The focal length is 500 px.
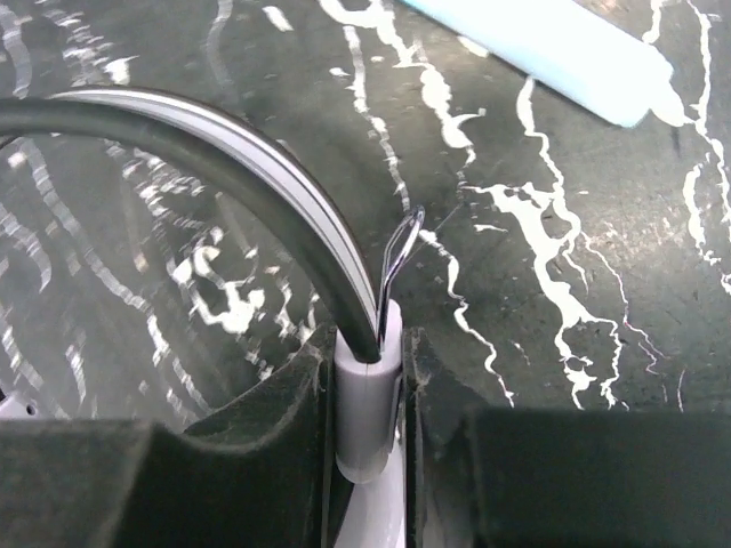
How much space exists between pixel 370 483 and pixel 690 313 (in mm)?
133

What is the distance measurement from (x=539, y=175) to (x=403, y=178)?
0.049 metres

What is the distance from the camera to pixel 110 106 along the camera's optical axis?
0.348ft

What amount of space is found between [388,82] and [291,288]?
90 millimetres

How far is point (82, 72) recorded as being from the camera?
0.650 ft

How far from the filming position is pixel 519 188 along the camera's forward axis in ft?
0.578

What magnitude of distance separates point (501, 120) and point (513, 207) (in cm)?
3.1

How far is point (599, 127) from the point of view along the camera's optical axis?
6.46 inches

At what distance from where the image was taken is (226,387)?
23.1 cm

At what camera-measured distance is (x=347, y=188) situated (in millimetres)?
190

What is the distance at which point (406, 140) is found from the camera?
0.590ft

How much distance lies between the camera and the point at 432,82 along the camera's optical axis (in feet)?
0.563

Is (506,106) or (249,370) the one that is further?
(249,370)

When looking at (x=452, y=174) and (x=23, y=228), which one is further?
(x=23, y=228)

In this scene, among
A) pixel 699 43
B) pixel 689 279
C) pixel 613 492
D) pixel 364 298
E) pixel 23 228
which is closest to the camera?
pixel 613 492

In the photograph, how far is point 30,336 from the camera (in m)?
0.246

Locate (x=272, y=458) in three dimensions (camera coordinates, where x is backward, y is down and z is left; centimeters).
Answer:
(-6.9, 2.6, 1.3)

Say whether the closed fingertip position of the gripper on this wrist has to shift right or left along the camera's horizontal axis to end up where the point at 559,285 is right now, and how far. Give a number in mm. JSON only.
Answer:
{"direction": "right", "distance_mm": 72}

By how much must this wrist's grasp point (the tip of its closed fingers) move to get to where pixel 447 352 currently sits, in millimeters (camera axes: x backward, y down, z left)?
(-53, 13, -32)

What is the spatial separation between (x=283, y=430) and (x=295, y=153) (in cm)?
13.4

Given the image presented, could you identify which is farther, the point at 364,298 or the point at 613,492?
the point at 364,298

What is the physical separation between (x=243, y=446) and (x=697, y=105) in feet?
0.573

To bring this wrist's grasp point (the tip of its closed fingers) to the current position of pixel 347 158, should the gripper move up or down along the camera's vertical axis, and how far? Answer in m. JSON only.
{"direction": "up", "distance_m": 0.062}

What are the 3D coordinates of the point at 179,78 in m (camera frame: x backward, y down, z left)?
(-0.191, -0.074, 0.069)

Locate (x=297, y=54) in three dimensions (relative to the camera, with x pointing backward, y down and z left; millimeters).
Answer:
(-178, -78, 24)

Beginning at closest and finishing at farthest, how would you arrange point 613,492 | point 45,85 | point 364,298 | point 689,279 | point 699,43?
point 613,492 < point 364,298 < point 699,43 < point 689,279 < point 45,85

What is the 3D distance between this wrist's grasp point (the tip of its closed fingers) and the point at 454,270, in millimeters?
57
